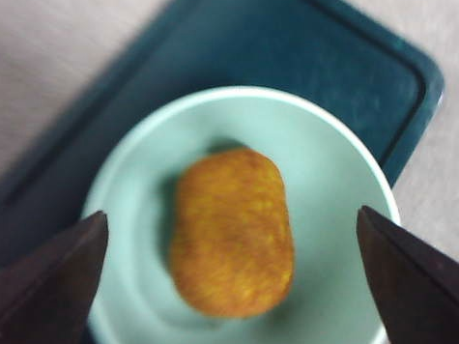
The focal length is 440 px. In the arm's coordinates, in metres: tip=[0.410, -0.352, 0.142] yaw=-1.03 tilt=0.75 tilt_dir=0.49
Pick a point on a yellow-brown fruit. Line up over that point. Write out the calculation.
Yellow-brown fruit: at (232, 234)
Where the gripper would land: (231, 245)
Gap right in the image ~ 0.000 m
Gap up in the image ~ 0.004 m
Image right, in the arm's axes = (cos(yaw), sin(yaw)) = (cos(-1.03), sin(-1.03)) = (0.515, -0.857)
Image up, in the arm's axes = (-sin(yaw), cos(yaw)) = (0.857, 0.515)
Move = gap right * image right + gap up * image up = 0.000 * (0.515, -0.857) + 0.004 * (0.857, 0.515) = (0.003, 0.002) m
New position = tip + move = (0.410, -0.352) + (0.003, 0.002) = (0.413, -0.350) m
Distance to move = sqrt(0.003**2 + 0.002**2) = 0.004 m
Already lined up (within 0.02 m)? 0.004 < 0.02, so yes
